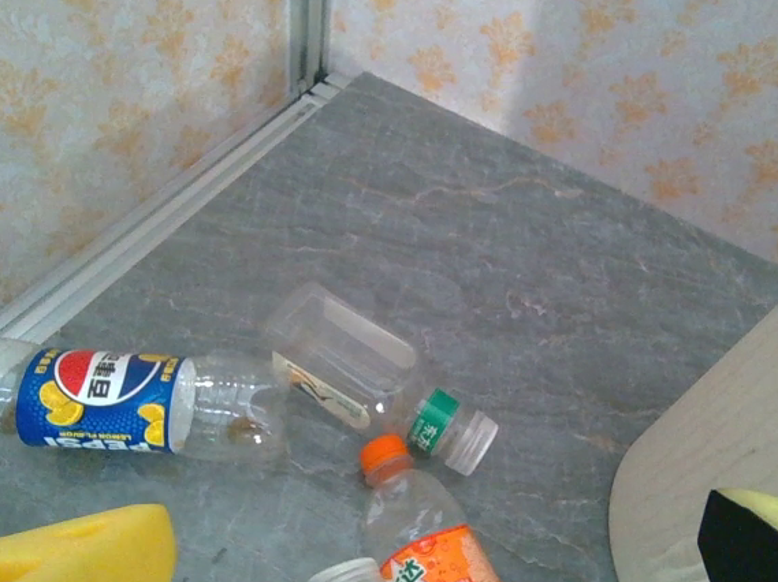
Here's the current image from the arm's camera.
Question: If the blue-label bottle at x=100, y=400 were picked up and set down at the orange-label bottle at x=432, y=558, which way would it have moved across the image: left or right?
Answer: right

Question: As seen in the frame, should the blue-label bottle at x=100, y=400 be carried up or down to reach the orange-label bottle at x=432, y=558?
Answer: down

